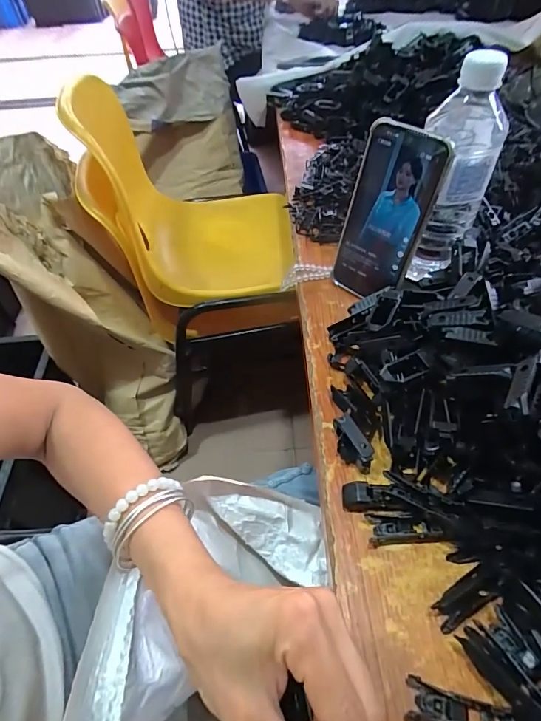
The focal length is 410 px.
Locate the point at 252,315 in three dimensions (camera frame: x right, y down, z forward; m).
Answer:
(-0.033, -0.083, 0.760)

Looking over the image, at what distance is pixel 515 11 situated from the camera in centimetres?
103.1

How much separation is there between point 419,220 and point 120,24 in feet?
4.295

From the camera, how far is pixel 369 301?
0.416 m

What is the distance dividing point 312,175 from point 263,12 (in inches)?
34.26

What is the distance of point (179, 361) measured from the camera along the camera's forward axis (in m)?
0.836

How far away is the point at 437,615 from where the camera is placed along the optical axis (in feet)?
0.894

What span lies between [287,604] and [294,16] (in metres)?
1.408

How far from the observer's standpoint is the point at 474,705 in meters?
0.235

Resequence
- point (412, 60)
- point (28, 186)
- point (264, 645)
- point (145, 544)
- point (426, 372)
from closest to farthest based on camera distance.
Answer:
1. point (264, 645)
2. point (145, 544)
3. point (426, 372)
4. point (412, 60)
5. point (28, 186)

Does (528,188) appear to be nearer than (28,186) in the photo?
Yes

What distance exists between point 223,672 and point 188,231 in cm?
78.1

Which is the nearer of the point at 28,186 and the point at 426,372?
the point at 426,372

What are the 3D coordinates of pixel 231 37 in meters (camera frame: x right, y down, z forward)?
(-0.110, -0.914, 1.163)

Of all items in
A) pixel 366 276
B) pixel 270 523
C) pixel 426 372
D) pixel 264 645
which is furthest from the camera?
pixel 366 276

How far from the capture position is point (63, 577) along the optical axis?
37.1cm

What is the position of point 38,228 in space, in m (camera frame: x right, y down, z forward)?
(-0.420, -0.239, 0.744)

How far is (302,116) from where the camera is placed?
725 millimetres

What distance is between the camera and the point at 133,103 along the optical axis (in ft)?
3.126

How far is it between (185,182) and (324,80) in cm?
46.5

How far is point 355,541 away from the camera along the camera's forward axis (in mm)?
302

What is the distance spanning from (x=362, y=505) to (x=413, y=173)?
29.0 cm

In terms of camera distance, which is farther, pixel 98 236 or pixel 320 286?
pixel 98 236
